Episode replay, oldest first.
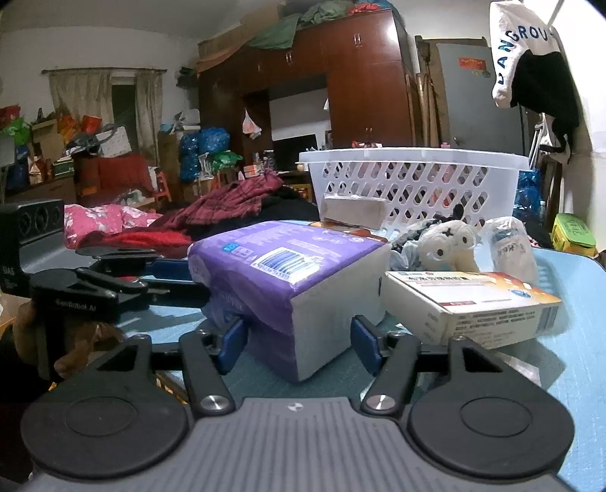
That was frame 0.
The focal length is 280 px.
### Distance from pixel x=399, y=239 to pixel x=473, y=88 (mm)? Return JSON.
{"answer_mm": 2690}

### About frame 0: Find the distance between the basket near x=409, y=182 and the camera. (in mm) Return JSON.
{"answer_mm": 272}

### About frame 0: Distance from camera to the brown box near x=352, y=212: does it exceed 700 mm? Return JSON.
{"answer": false}

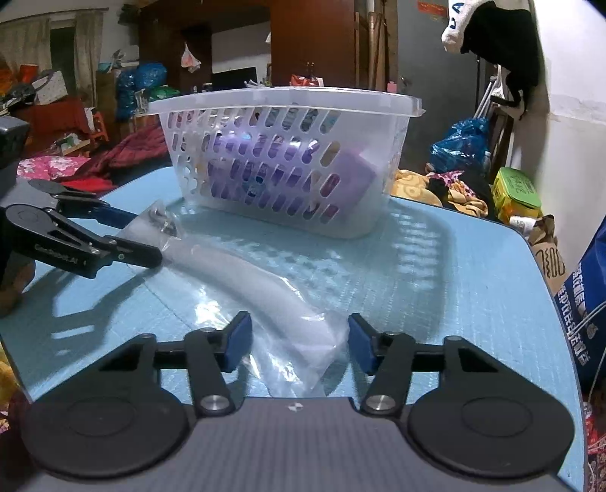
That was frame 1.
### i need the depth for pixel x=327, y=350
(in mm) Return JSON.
{"answer_mm": 127}

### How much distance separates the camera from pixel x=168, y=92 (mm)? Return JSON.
{"answer_mm": 2470}

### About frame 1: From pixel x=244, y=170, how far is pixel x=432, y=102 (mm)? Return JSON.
{"answer_mm": 2526}

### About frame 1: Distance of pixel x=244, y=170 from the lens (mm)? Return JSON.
{"answer_mm": 252}

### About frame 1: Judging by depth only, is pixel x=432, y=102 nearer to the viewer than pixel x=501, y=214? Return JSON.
{"answer": false}

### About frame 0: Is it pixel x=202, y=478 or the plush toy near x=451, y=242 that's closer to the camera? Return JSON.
{"answer": "pixel x=202, y=478"}

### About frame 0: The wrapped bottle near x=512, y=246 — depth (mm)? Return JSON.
{"answer_mm": 193}

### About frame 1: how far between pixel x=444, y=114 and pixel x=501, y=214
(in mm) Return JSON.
{"answer_mm": 1720}

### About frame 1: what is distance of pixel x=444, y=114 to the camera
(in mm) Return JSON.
{"answer_mm": 2076}

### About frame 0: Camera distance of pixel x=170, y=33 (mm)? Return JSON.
{"answer_mm": 2883}

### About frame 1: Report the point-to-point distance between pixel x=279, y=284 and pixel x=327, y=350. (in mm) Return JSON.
{"answer_mm": 53}

